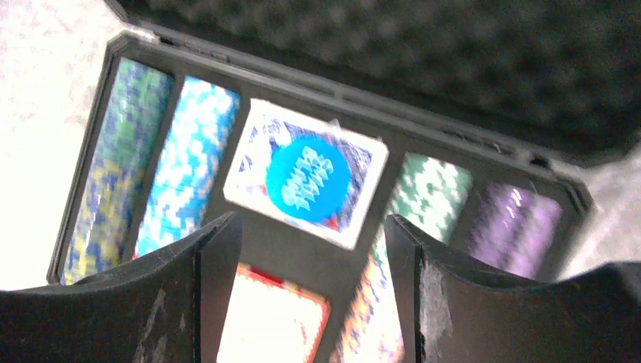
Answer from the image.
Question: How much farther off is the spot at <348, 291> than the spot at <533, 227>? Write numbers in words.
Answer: three centimetres

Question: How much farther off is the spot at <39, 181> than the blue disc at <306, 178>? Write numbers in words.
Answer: twelve centimetres

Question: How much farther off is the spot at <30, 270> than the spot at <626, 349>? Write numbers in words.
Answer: twenty-eight centimetres

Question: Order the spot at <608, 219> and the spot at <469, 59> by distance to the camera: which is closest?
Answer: the spot at <469, 59>

